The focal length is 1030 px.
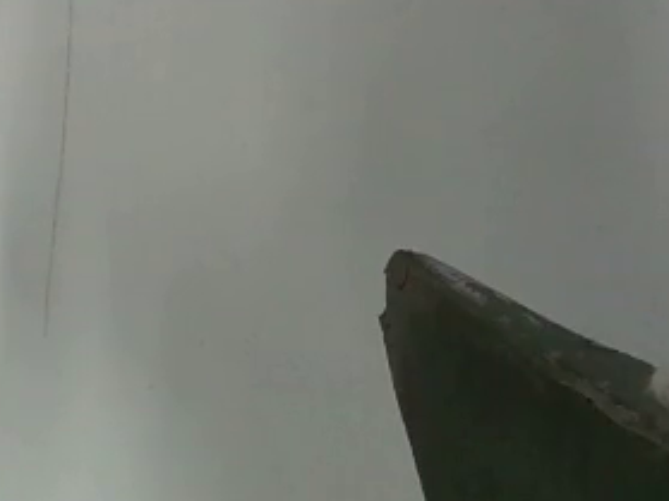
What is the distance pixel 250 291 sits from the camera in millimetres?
224

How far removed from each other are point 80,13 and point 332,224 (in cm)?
7.9

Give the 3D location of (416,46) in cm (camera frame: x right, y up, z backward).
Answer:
(1.5, 4.1, -21.4)

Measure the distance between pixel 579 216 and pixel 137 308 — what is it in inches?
3.67

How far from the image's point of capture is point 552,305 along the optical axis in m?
0.207

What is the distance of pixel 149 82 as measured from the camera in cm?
23.1

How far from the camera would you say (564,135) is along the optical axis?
20.7 cm

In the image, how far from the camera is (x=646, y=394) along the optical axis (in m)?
0.103

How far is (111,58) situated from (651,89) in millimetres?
112

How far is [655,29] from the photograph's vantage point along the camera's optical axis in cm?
20.2

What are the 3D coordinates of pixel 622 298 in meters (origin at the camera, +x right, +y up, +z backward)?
(0.050, -0.008, -0.204)

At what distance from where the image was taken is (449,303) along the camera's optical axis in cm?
13.2

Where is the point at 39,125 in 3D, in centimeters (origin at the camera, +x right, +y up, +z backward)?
(-7.0, 3.0, -23.9)

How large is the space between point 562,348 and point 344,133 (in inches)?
4.36

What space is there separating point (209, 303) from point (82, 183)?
4.2 centimetres

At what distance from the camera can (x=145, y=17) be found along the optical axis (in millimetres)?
231

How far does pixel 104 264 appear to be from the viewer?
234mm
